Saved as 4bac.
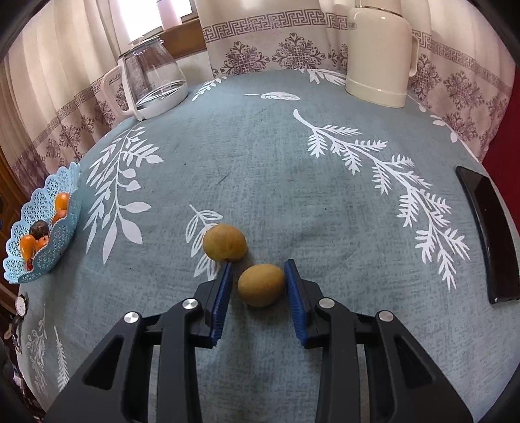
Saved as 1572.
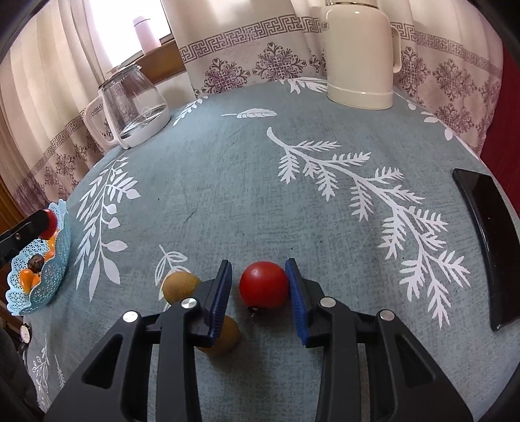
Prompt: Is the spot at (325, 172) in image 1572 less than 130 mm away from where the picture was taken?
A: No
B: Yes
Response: A: No

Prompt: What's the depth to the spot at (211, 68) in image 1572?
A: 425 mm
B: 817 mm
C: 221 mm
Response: A: 425 mm

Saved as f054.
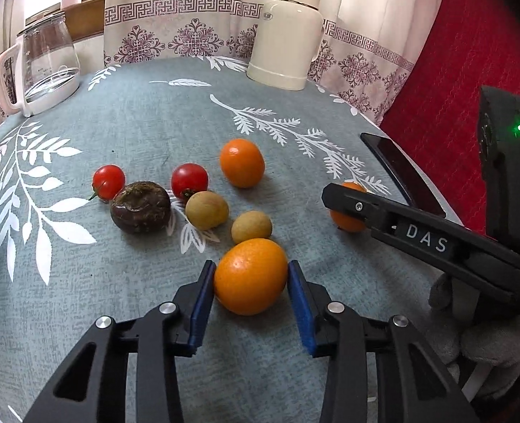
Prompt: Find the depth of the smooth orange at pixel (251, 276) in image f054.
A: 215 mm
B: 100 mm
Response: B: 100 mm

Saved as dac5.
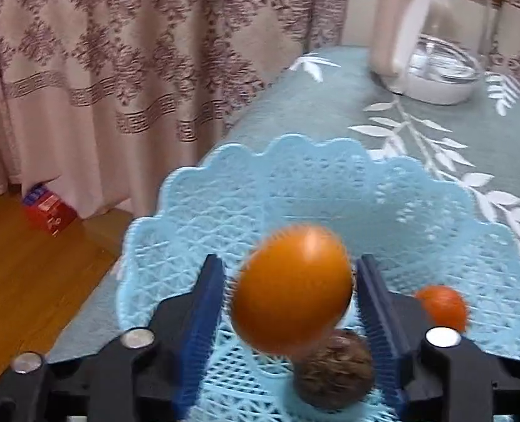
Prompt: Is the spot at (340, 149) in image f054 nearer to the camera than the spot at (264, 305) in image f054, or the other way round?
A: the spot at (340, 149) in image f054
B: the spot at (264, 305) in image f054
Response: B: the spot at (264, 305) in image f054

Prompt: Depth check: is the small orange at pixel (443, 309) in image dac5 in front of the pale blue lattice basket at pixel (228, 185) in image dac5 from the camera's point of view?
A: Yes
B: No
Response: A: Yes

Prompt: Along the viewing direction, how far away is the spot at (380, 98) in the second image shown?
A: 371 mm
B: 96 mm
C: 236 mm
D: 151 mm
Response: C: 236 mm

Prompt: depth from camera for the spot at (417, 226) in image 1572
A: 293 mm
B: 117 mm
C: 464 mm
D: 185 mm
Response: B: 117 mm

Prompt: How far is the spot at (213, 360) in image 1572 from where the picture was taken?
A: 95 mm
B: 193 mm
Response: A: 95 mm

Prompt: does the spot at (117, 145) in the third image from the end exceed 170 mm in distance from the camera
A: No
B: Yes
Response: B: Yes

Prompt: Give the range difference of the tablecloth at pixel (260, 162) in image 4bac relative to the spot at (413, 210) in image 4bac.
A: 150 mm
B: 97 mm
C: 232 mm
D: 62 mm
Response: D: 62 mm

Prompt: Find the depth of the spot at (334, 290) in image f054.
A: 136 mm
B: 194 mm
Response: A: 136 mm

